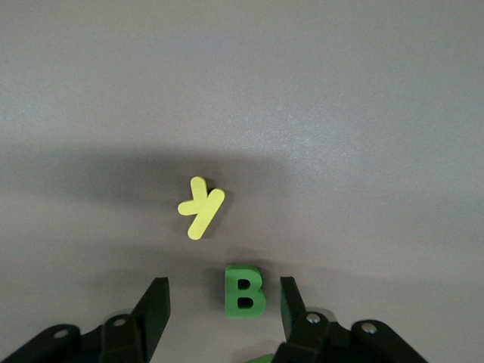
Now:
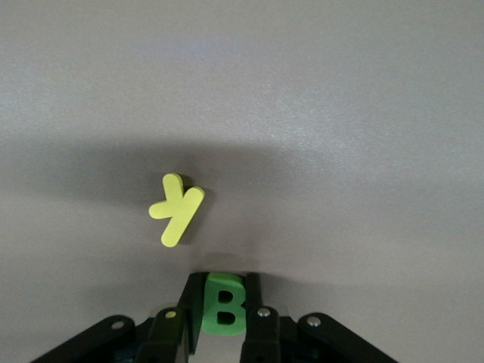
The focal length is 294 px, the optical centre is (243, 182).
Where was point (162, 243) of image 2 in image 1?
[189, 236]
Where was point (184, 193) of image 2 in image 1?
[208, 193]
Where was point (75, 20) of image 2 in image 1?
[118, 45]
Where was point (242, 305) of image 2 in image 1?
[258, 291]
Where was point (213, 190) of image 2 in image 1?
[233, 192]
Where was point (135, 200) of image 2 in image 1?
[165, 199]
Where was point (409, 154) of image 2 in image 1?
[400, 163]
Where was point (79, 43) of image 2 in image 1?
[121, 65]
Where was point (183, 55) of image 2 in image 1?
[209, 76]
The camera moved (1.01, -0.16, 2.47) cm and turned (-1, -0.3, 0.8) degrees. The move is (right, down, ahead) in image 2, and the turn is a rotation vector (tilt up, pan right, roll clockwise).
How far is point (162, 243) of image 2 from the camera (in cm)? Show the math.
Match in image 1: (189, 236)
Lens distortion: small
Without the rotation = (189, 236) rotated by (1, 0.3, -0.8) degrees = (191, 231)
Parallax in x = 191 − 162 = 29 px
Pixels from centre = 191 − 243 = -52 px
Depth = (focal length × move right − pixels from centre × move ahead) ÷ parallax = (294 × 1.01 − (-52) × 2.47) ÷ 29 = (296.94 − (-128.44)) ÷ 29 = 425.38 ÷ 29 = 14.7 cm
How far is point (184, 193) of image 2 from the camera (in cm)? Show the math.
Match in image 1: (208, 193)
Lens distortion: small
Without the rotation = (208, 193) rotated by (1, 0.3, -0.8) degrees = (210, 188)
Parallax in x = 210 − 184 = 26 px
Pixels from centre = 210 − 243 = -33 px
Depth = (focal length × move right − pixels from centre × move ahead) ÷ parallax = (294 × 1.01 − (-33) × 2.47) ÷ 26 = (296.94 − (-81.51)) ÷ 26 = 378.45 ÷ 26 = 14.6 cm
